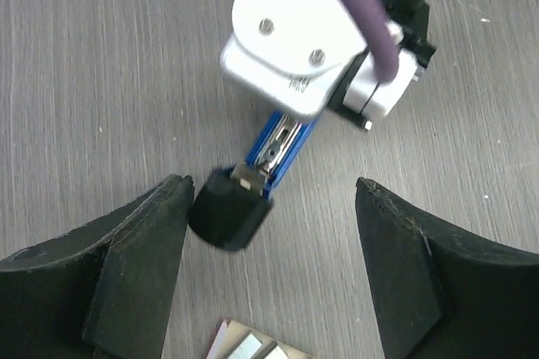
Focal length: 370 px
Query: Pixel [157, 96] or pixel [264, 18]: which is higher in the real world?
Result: pixel [264, 18]
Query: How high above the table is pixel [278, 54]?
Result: about 0.180 metres
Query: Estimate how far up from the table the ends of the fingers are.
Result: about 0.145 metres
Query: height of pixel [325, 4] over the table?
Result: about 0.184 metres
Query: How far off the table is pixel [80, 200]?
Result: about 0.000 metres
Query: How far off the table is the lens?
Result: about 0.295 metres
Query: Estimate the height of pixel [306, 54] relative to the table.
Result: about 0.181 metres
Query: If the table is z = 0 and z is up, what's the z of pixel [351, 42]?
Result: about 0.183 metres
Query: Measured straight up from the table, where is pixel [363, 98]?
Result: about 0.190 metres
